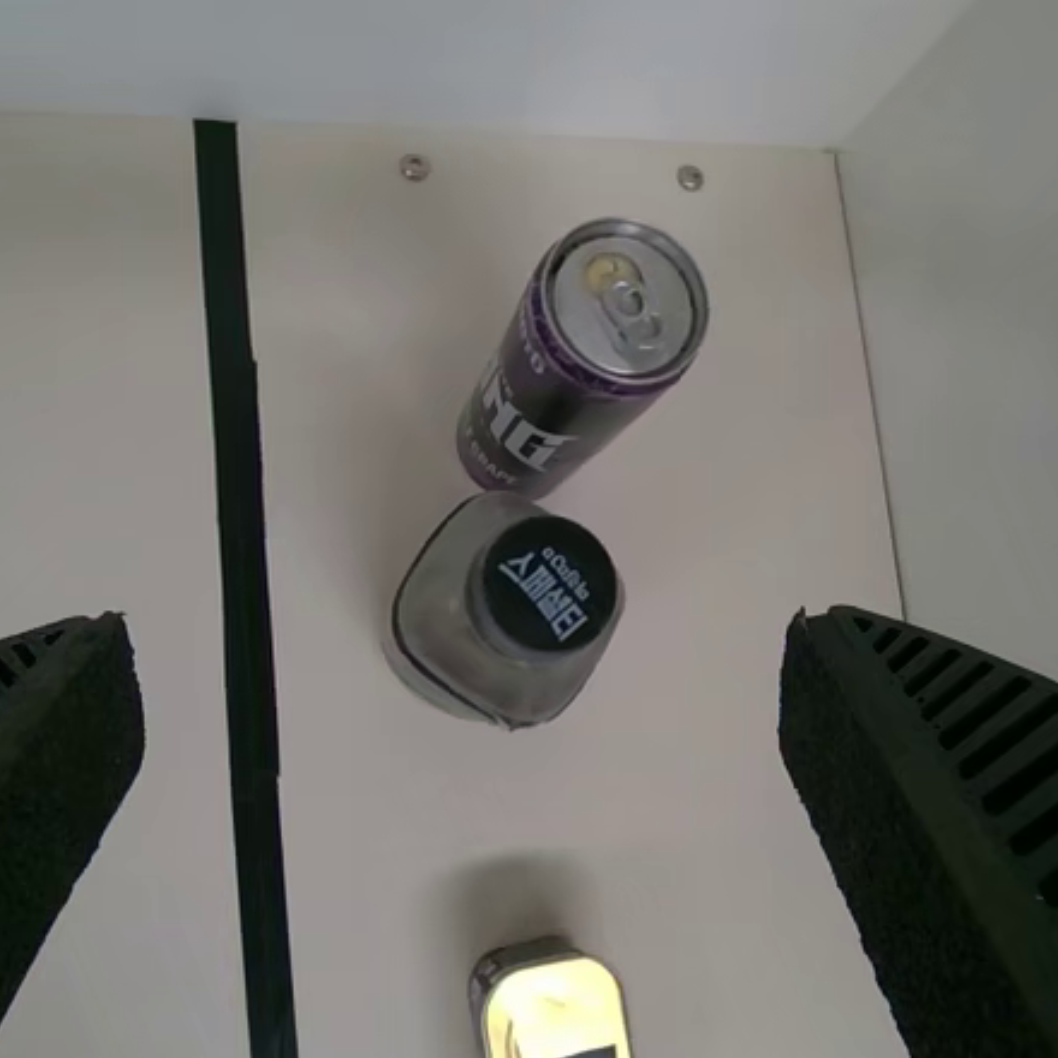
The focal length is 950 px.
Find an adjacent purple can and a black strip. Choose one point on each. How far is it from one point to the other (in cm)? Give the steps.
Adjacent purple can: at (609, 323), depth ~ 28.8 cm
Black strip: at (224, 270), depth ~ 41.4 cm
Difference in the image plane ~ 16.8 cm
Depth difference = 41.4 - 28.8 = 12.6 cm
Distance = sqrt(difference in the image plane**2 + depth difference**2) = sqrt(16.8**2 + 12.6**2) = 21.0 cm
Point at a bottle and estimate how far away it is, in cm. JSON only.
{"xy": [508, 602], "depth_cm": 25.3}
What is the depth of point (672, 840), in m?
0.42
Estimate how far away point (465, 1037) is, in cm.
38.9
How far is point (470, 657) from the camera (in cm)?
27.9
